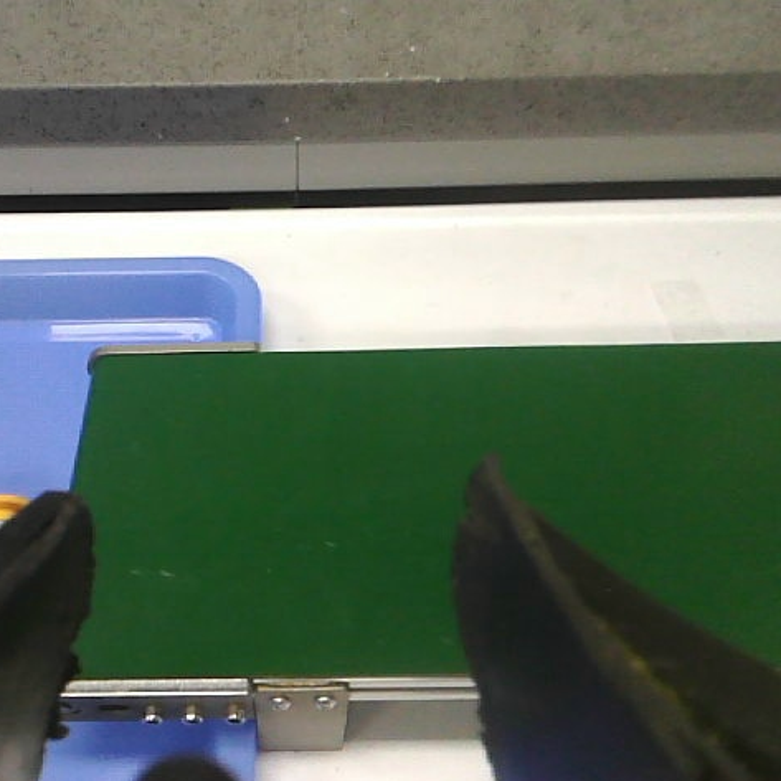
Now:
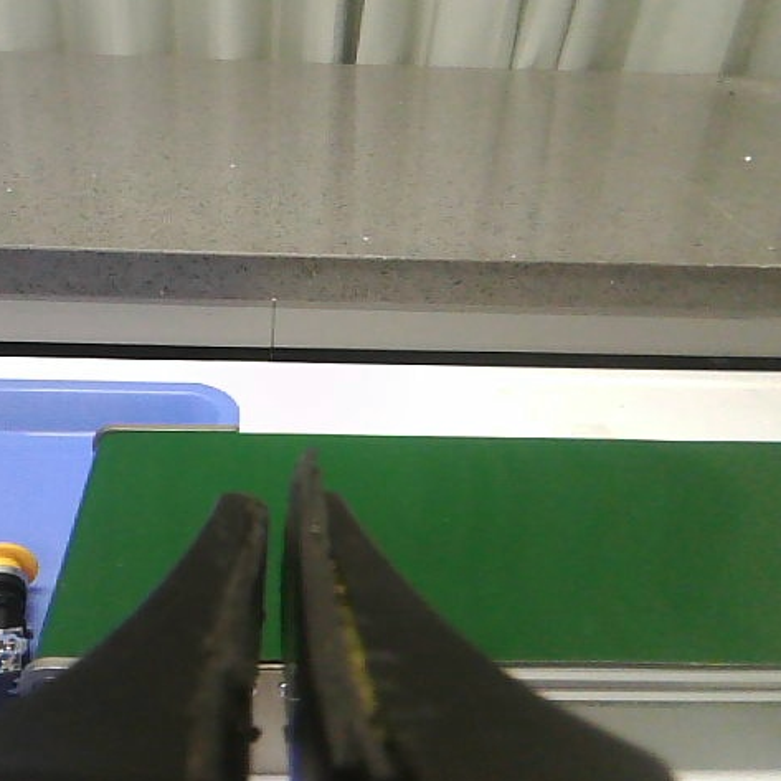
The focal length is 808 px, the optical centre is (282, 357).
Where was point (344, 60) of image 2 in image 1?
out of view
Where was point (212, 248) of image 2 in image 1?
[217, 77]
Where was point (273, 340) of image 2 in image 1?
[298, 184]
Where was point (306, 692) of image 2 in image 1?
on the gripper
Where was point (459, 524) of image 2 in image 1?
[533, 475]
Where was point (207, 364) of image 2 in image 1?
[218, 218]
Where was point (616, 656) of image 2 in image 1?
hidden
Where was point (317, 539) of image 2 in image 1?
on the gripper
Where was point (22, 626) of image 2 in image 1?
hidden
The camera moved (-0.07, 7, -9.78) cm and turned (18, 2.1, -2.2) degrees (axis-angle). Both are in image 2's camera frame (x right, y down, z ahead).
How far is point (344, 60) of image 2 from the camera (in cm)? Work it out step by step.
Match in image 1: out of view, so can't triangulate
Estimated depth ≈ 113.9 cm
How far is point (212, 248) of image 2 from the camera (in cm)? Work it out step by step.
Match in image 1: (217, 77)
Lens distortion: small
With the camera's turn undone = (217, 77) rotated by (-18, -2.1, 2.2) degrees = (197, 338)
Shift in y = 338 - 248 = 90 px
Pixels from centre = 338 - 357 = -19 px
Depth = (focal length · move down - pixels from centre · move ahead) / shift = (808 · 7 - (-19) · (-9.78)) / 90 = (5656 - 185.82) / 90 = 5470.18 / 90 = 60.8 cm
